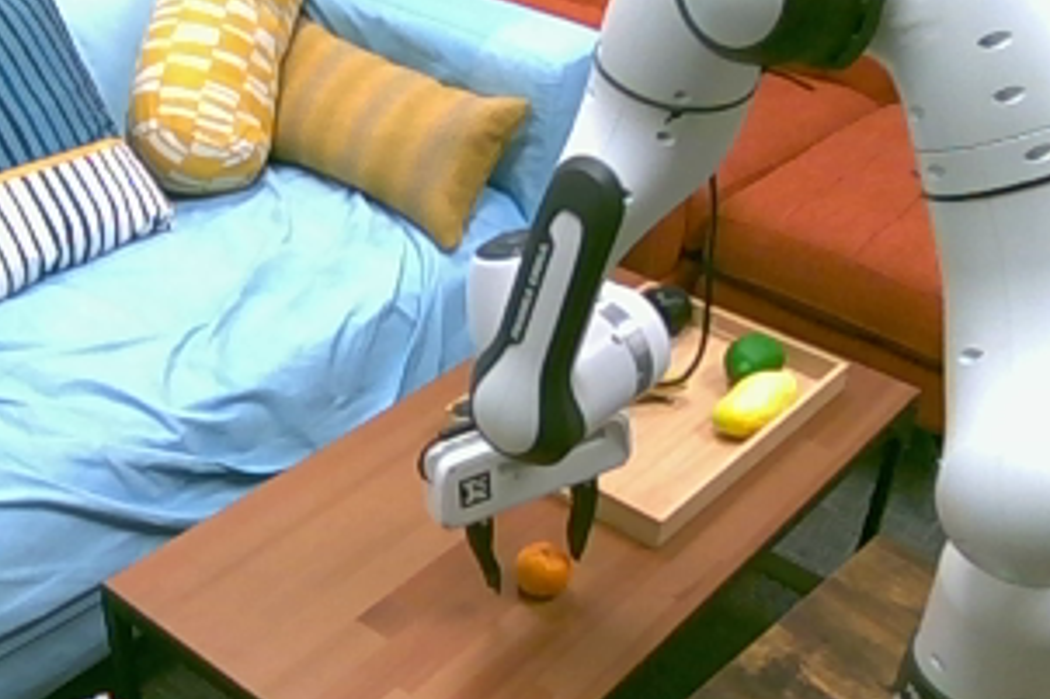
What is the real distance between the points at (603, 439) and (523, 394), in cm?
24.8
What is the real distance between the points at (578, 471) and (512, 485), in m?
0.07
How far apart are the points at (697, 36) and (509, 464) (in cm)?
45.5
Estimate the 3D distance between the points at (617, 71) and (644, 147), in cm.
5.4
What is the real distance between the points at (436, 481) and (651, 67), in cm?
43.2
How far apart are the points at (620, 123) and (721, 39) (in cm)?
8.6
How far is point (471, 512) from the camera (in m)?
1.22
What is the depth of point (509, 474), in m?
1.22
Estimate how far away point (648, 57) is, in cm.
88.9
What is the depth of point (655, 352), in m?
1.08
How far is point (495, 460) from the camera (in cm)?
120.5
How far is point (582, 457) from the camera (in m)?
1.24
